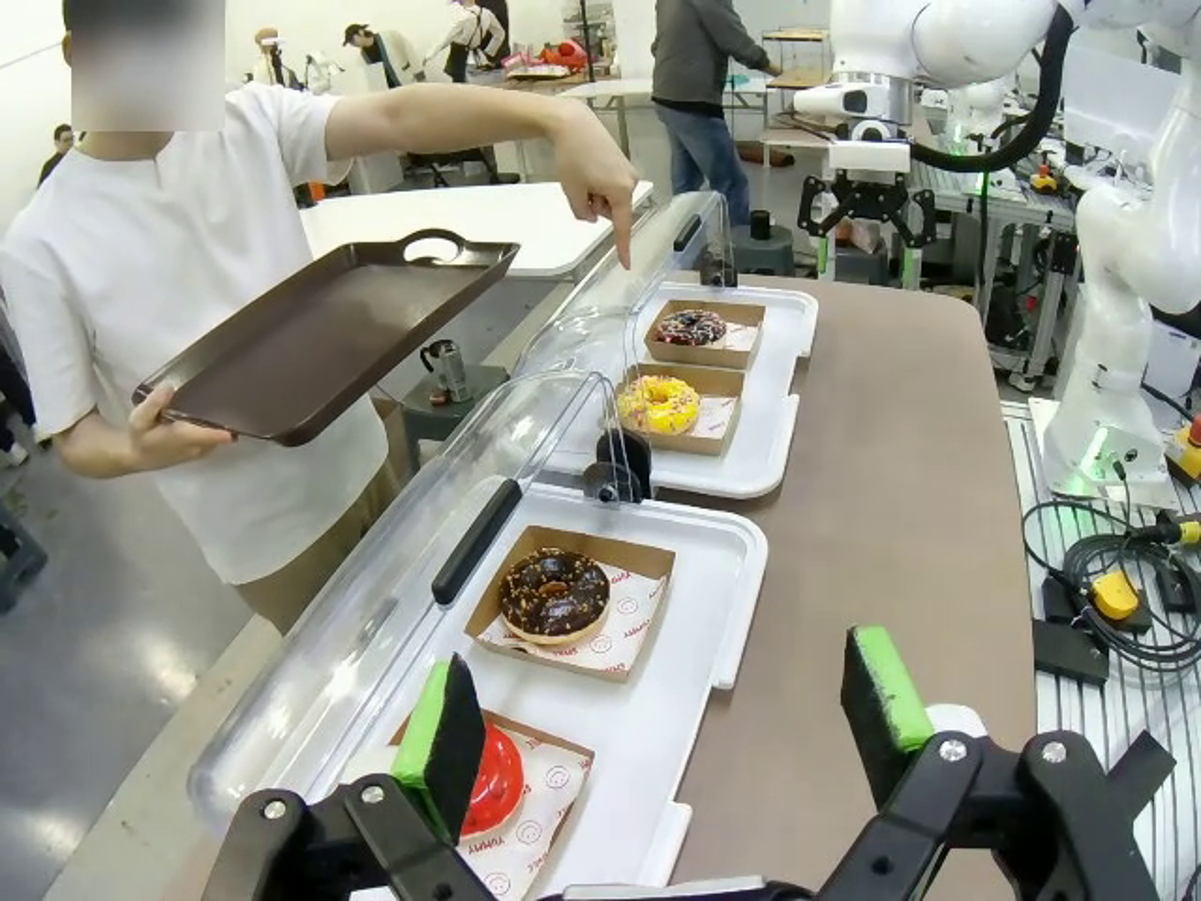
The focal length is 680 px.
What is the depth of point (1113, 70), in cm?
149.8
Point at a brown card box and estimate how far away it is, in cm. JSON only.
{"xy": [648, 562], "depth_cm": 58.8}
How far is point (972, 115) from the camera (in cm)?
184.4
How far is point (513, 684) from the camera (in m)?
0.519
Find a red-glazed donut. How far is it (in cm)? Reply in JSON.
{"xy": [498, 789], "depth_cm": 41.8}
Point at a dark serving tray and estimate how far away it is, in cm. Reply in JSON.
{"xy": [289, 329], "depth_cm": 62.5}
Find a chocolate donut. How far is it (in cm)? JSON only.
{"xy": [556, 590], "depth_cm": 55.6}
